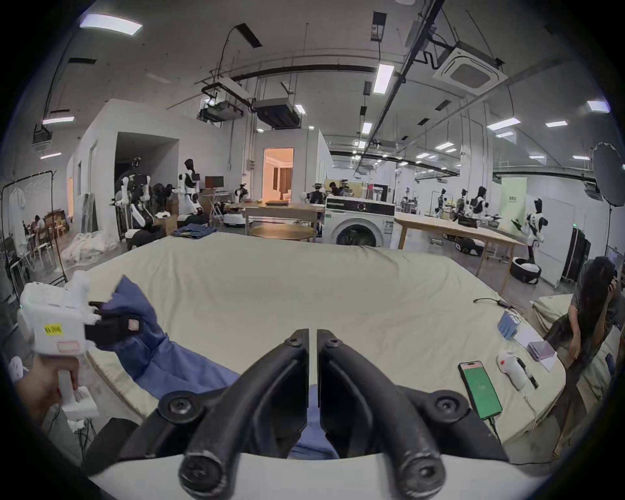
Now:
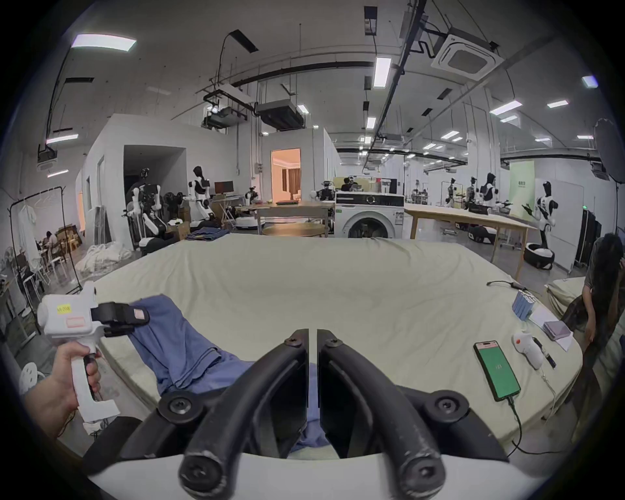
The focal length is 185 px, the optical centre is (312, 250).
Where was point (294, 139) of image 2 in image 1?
[288, 138]
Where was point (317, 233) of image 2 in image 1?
[305, 236]
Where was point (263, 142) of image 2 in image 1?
[257, 138]
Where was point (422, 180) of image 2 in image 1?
[412, 188]
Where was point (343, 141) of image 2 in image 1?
[337, 144]
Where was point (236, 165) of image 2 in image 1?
[228, 160]
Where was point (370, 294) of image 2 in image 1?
[358, 307]
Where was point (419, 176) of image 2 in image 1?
[409, 184]
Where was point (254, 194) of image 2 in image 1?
[244, 192]
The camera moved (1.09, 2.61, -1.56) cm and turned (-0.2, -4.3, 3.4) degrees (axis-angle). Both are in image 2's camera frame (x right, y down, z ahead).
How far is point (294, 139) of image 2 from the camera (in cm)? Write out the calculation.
In image 1: (288, 138)
Lens distortion: too large to triangulate
Depth by eye ≈ 576.2 cm
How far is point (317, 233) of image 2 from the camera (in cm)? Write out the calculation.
In image 1: (305, 236)
Lens distortion: small
With the camera's turn undone = (305, 236) rotated by (0.2, 4.3, -3.4) degrees = (318, 235)
Shift in y = 235 - 233 = 2 px, too small to triangulate
Depth by eye ≈ 188.8 cm
